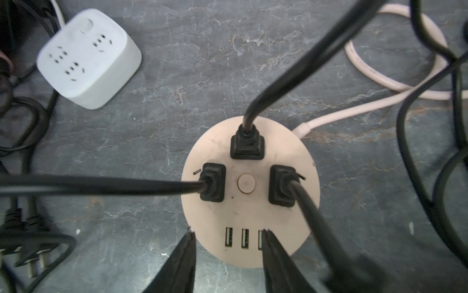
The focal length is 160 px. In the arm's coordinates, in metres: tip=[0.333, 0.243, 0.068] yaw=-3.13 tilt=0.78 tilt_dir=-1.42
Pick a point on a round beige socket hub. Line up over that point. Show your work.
Round beige socket hub: pixel (243, 213)
Going straight down, the gripper lands at: (234, 231)
Error right in the image ≈ 0.007 m
Error up in the image ≈ 0.012 m
Image right, in the arm's axes = (cos(yaw), sin(yaw)) = (cos(-3.13), sin(-3.13)) = (-1.000, -0.012)
Image up, in the arm's axes = (-sin(yaw), cos(yaw)) = (0.012, -1.000)
Move = error right × image right + error up × image up = 0.007 × (-1.000, -0.012) + 0.012 × (0.012, -1.000) = (-0.007, -0.012) m
New position = tip + move = (0.333, 0.243) + (-0.007, -0.012) = (0.326, 0.231) m
Distance to move = √((-0.007)² + (-0.012)²) = 0.014 m
Already lined up (within 0.02 m)? 0.014 < 0.02, so yes
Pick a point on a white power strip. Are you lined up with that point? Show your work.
White power strip: pixel (88, 58)
Going straight down, the gripper lands at: (234, 231)
Error right in the image ≈ -0.163 m
Error up in the image ≈ 0.160 m
Image right, in the arm's axes = (cos(yaw), sin(yaw)) = (cos(-3.13), sin(-3.13)) = (-1.000, -0.012)
Image up, in the arm's axes = (-sin(yaw), cos(yaw)) = (0.012, -1.000)
Move = error right × image right + error up × image up = -0.163 × (-1.000, -0.012) + 0.160 × (0.012, -1.000) = (0.165, -0.158) m
New position = tip + move = (0.333, 0.243) + (0.165, -0.158) = (0.498, 0.085) m
Distance to move = √(0.165² + (-0.158)²) = 0.228 m
Lined up (within 0.02 m)? 0.228 ≥ 0.02, so no
